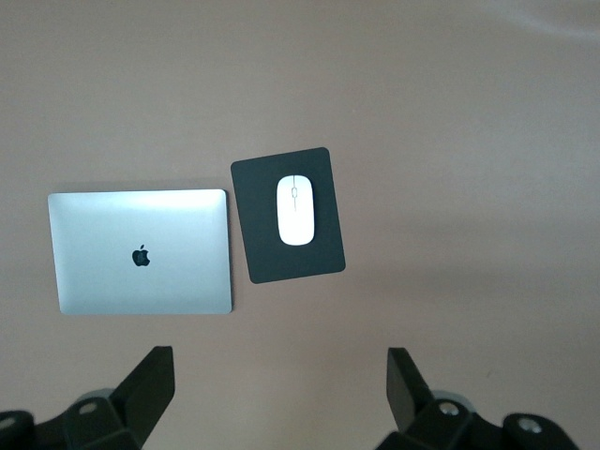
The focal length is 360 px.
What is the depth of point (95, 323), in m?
0.633
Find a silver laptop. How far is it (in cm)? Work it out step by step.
Position in the image: (146, 252)
Endpoints: (53, 255), (227, 251)
Span in the image = √((227 − 53)² + (255 − 251)²) = 174 px
Real span ≈ 30.1 cm
Distance from the camera = focal length × real span ÷ span in the image = 360 × 30.1 ÷ 174 = 62.3 cm
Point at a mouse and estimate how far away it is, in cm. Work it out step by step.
Position in the image: (294, 187)
Endpoints: (295, 174), (295, 245)
Span in the image = 245 − 174 = 71 px
Real span ≈ 11.3 cm
Distance from the camera = focal length × real span ÷ span in the image = 360 × 11.3 ÷ 71 = 57.3 cm
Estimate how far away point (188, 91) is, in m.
0.587
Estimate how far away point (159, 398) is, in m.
0.137
